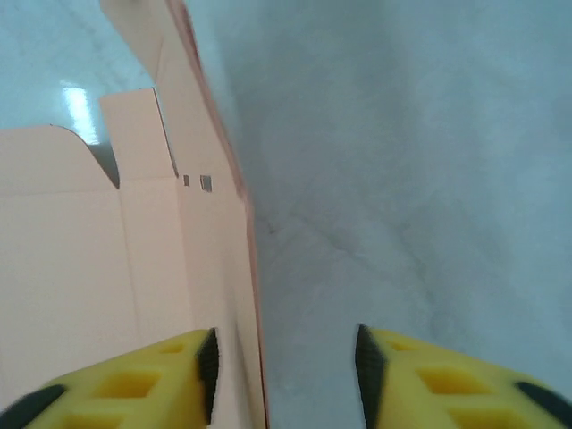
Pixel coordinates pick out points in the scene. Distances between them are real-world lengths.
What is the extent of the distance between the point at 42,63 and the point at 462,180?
0.906 feet

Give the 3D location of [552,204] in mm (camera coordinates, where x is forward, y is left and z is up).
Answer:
(220, -171, 7)

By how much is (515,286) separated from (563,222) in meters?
0.05

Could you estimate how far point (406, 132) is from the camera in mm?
219

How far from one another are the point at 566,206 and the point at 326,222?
15.2 centimetres

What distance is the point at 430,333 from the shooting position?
0.23 m

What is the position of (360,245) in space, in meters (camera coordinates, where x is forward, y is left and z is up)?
(0.223, -0.050, -0.019)

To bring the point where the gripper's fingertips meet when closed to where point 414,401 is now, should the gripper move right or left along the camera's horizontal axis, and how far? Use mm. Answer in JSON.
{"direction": "right", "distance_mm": 20}

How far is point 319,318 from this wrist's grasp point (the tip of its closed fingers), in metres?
0.14

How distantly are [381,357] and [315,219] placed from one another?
6.01 inches

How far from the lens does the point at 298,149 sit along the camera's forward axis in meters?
0.22

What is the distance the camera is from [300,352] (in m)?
0.23

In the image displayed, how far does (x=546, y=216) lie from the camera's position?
220mm

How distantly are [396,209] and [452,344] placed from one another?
0.312 ft

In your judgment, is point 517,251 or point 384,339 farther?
point 517,251

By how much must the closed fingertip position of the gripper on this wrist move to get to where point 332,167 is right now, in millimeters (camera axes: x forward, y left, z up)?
(128, -31, 65)

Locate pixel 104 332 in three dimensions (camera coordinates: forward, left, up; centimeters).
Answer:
(22.3, 11.4, -7.5)

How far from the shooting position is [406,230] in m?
0.22

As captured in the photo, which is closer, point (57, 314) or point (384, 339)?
point (384, 339)

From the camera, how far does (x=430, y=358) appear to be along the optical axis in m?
0.07

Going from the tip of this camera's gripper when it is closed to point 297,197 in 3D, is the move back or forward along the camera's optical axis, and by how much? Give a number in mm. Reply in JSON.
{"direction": "forward", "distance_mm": 129}

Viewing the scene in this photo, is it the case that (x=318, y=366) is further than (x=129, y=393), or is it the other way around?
(x=318, y=366)

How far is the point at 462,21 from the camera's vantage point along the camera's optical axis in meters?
0.21

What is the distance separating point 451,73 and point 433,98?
1.9cm

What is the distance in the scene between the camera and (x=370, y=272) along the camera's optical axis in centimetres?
22.4
